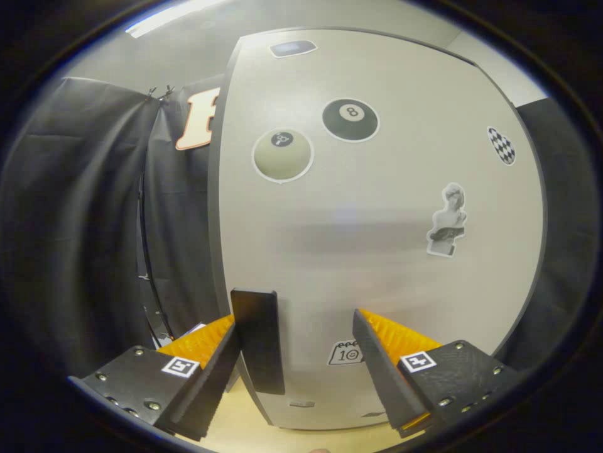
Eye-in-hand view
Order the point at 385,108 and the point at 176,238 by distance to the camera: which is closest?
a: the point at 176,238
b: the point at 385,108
b
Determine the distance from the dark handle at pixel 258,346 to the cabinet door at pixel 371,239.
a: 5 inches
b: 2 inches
a
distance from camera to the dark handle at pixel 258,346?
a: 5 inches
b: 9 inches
a
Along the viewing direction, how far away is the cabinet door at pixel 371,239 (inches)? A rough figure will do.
5 inches.
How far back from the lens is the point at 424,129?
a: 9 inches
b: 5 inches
b
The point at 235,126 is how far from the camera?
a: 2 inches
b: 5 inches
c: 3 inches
b
